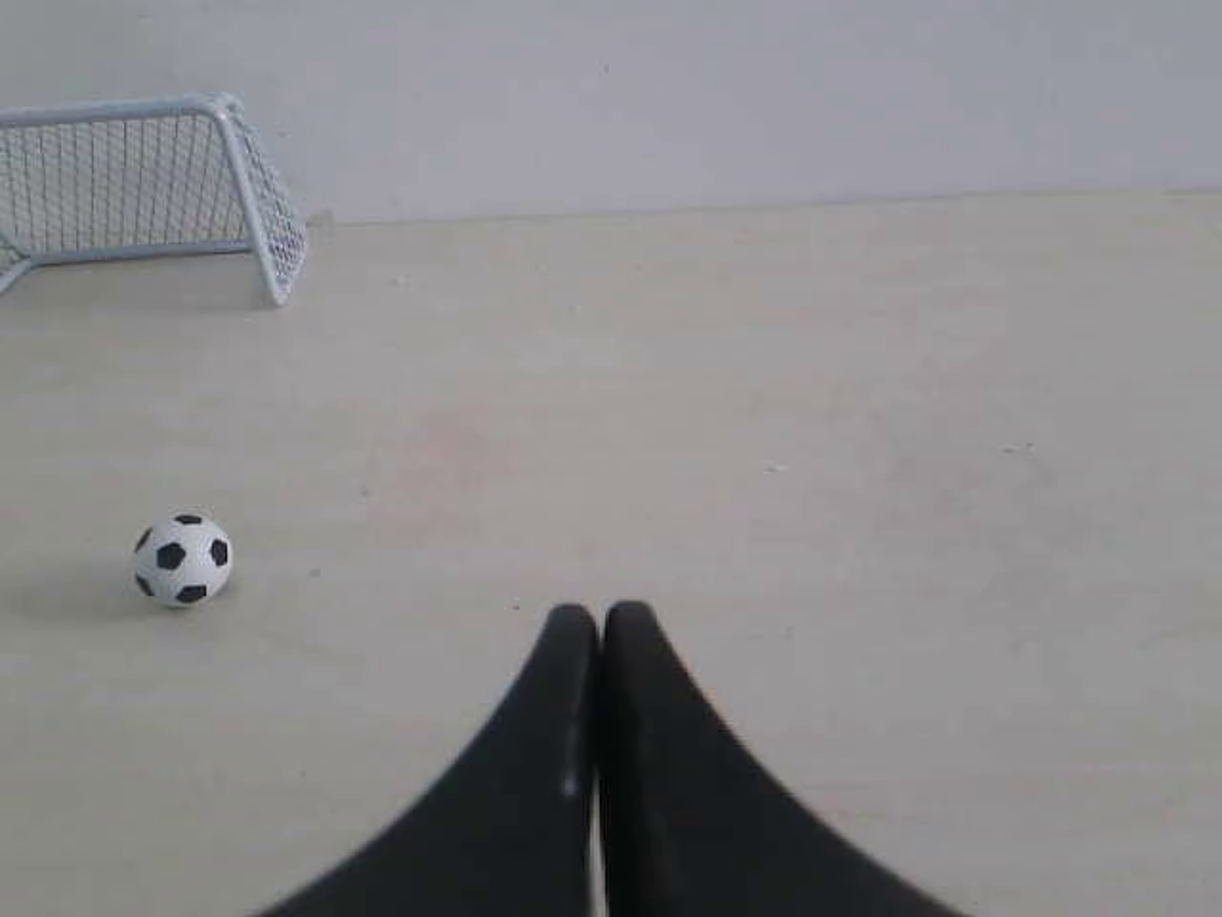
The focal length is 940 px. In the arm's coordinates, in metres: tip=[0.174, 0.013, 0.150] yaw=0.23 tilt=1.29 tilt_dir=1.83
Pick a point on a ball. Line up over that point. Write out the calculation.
Ball: at (182, 558)
Going straight down, the gripper lands: below the image
Offset right in the image ≈ -0.169 m
Offset up in the image ≈ 0.176 m
Image right, in the arm's axes = (cos(yaw), sin(yaw)) = (cos(0.23), sin(0.23)) = (0.974, 0.228)
Image up, in the arm's axes = (-sin(yaw), cos(yaw)) = (-0.228, 0.974)
Move = offset right × image right + offset up × image up = -0.169 × (0.974, 0.228) + 0.176 × (-0.228, 0.974) = (-0.205, 0.133) m
Target = tip + move = (0.174, 0.013) + (-0.205, 0.133) = (-0.031, 0.146) m
Distance to move = √((-0.205)² + 0.133²) = 0.244 m
Lined up before moving (within 0.02 m)? 0.244 ≥ 0.02, so no
